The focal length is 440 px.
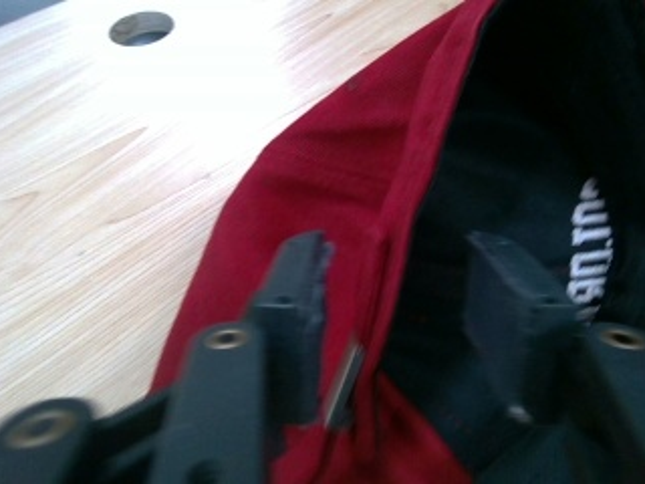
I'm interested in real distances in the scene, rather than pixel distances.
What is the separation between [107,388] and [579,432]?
0.184m

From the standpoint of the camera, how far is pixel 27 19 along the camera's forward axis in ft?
1.186

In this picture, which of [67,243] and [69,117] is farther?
[69,117]

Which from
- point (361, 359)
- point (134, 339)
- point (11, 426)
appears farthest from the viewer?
point (134, 339)

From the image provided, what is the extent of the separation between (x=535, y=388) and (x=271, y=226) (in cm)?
12.4

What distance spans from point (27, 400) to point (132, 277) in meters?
0.065

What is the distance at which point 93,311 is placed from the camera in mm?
211

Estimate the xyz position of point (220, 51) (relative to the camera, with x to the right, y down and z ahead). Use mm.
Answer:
(-74, -140, 326)

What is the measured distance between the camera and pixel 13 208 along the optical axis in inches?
9.83

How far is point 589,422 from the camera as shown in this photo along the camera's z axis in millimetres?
59

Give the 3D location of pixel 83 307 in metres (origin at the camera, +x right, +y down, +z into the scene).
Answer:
(-0.112, 0.031, 0.212)

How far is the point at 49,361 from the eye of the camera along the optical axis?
0.198 meters

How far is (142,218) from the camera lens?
0.789 feet

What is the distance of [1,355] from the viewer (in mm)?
201

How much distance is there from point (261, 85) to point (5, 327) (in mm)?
201

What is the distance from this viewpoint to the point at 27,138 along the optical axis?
0.924ft

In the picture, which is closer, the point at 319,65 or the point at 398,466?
the point at 398,466
